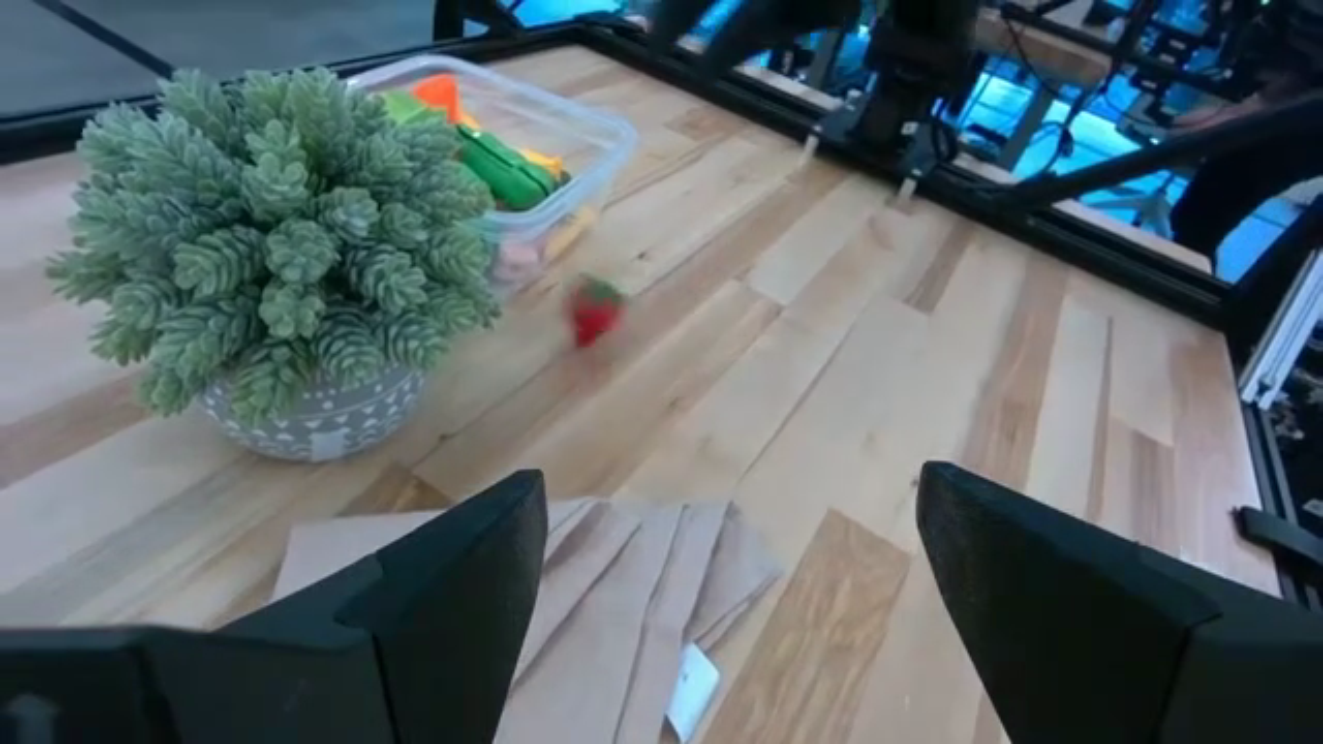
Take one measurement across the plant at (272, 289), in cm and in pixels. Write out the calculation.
Actual size ≈ 12.0 cm
Opposite edges: (269, 76), (274, 415)
Apparent size = √((274 − 269)² + (415 − 76)²) = 339 px
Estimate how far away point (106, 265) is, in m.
0.225
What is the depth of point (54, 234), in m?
0.351
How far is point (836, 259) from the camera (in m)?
0.529
